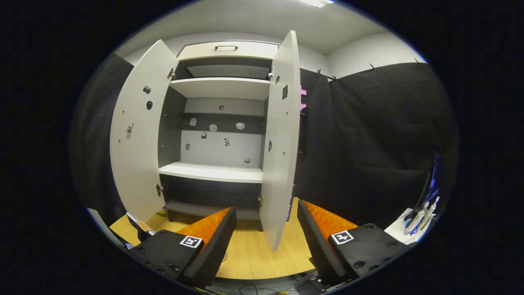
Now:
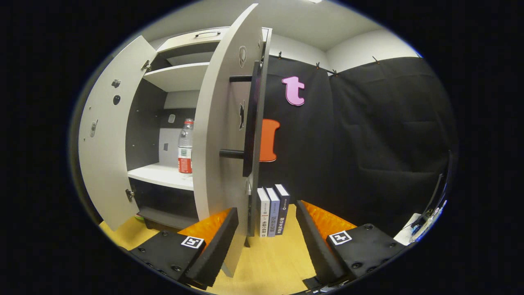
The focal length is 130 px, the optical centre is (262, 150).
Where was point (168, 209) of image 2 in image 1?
[191, 201]
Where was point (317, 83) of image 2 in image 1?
[318, 90]
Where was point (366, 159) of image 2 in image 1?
[360, 158]
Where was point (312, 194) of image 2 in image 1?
[313, 192]
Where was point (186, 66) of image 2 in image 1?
[212, 79]
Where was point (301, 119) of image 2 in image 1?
[303, 123]
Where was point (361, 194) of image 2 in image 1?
[357, 189]
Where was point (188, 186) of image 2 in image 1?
[219, 178]
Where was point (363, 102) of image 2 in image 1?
[359, 108]
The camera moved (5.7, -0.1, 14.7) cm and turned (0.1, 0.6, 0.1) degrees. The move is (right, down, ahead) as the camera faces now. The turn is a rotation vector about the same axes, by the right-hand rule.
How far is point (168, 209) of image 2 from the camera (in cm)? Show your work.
In image 1: (191, 201)
Lens distortion: too large to triangulate
Depth ≈ 44.9 cm
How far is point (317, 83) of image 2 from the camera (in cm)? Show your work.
In image 1: (318, 90)
Lens distortion: too large to triangulate
Depth ≈ 100.9 cm
